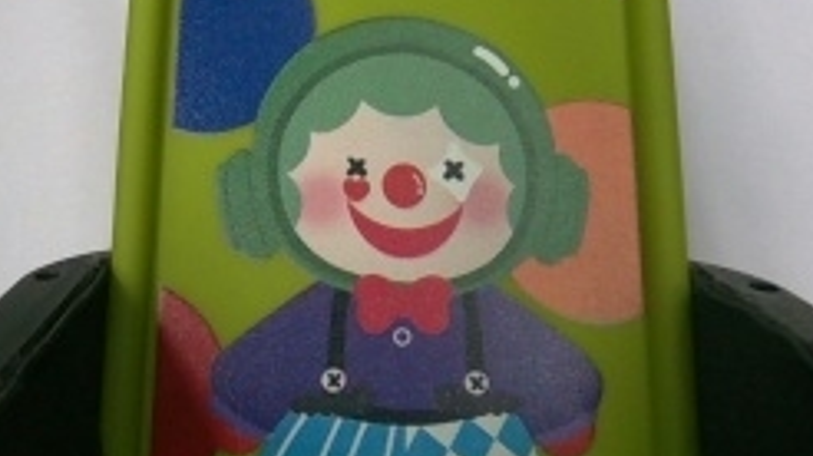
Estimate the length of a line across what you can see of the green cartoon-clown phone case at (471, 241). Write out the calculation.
Real size ≈ 6.4 cm
Edge pixels: (114, 241), (682, 241)
Size in the image = 682 - 114 = 568 px
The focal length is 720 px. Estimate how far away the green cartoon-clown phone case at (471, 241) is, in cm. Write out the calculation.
Distance from the camera = focal length · real size / size in the image = 720 · 6.4 / 568 = 8.1 cm
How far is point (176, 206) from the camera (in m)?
0.08
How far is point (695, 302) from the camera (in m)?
0.08
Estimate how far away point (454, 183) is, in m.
0.08
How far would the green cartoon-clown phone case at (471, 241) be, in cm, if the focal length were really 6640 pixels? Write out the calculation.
Distance from the camera = focal length · real size / size in the image = 6640 · 6.4 / 568 = 74.8 cm
